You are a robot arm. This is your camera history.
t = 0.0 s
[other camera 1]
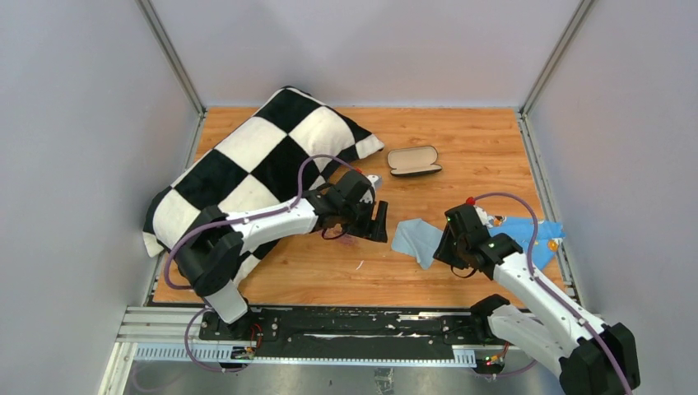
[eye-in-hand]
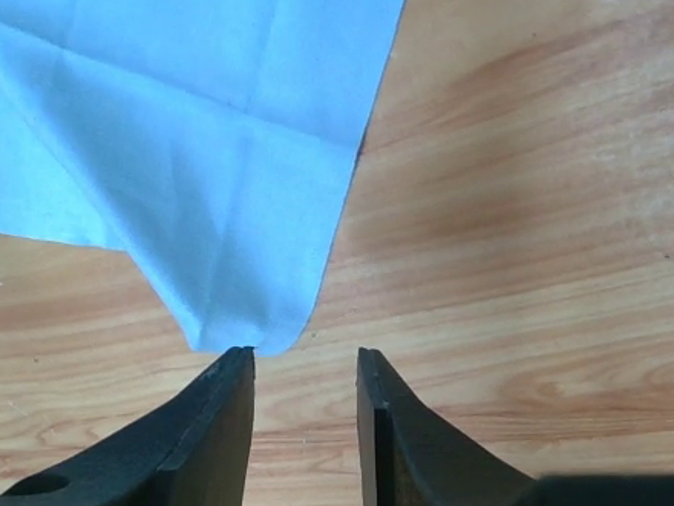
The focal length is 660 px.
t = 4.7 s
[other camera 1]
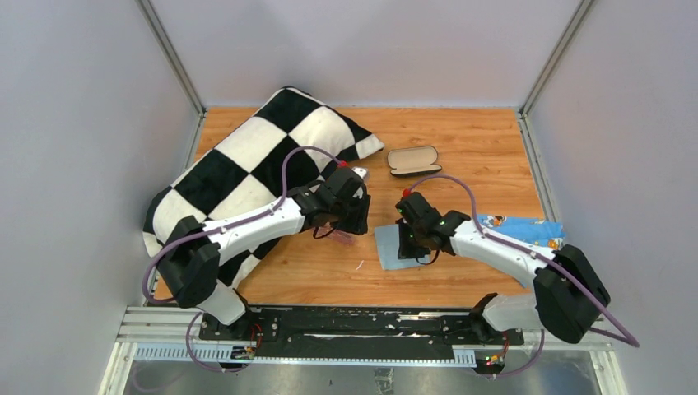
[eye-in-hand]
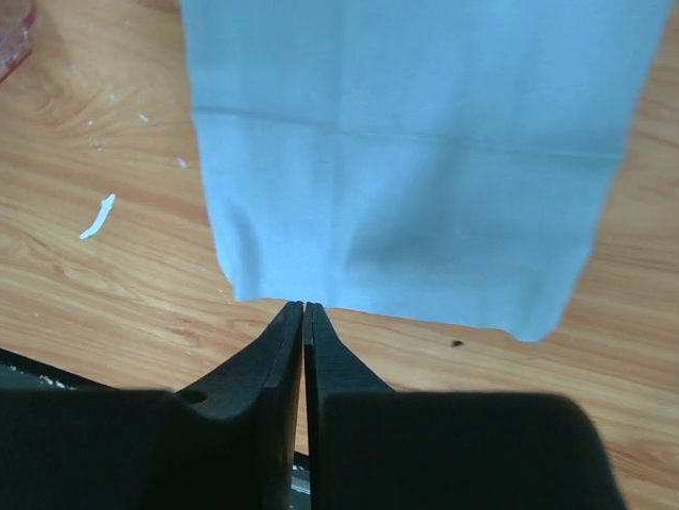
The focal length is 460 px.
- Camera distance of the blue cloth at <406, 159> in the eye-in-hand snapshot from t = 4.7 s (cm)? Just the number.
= 15.2
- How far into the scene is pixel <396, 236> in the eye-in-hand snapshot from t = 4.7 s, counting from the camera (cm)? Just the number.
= 16.6
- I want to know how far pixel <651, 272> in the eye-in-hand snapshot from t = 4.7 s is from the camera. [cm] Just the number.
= 15.2
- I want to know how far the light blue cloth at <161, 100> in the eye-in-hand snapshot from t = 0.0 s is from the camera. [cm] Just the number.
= 18.3
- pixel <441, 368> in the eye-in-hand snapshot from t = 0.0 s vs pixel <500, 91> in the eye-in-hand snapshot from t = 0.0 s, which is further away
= pixel <441, 368> in the eye-in-hand snapshot from t = 0.0 s
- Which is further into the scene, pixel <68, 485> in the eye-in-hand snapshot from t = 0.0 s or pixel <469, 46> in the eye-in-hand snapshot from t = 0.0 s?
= pixel <469, 46> in the eye-in-hand snapshot from t = 0.0 s
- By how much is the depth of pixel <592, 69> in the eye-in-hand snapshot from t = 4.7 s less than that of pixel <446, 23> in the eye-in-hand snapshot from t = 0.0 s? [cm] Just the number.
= 3.0
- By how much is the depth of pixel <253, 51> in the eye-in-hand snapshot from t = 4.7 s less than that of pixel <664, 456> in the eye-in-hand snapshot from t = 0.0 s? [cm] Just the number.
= 3.7
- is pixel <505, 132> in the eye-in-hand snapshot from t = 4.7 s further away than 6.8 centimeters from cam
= yes
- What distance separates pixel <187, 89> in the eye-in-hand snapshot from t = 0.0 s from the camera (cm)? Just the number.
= 17.8
